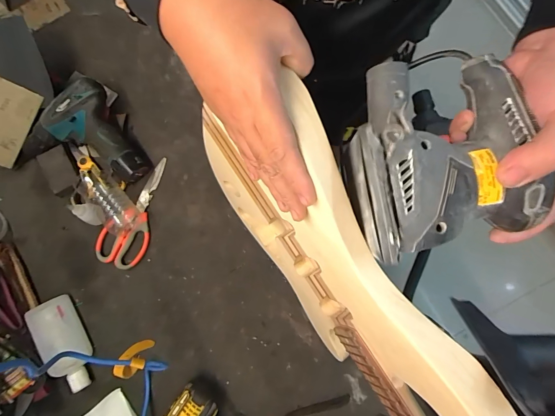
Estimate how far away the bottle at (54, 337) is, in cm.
49.1
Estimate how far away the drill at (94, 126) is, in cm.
54.8
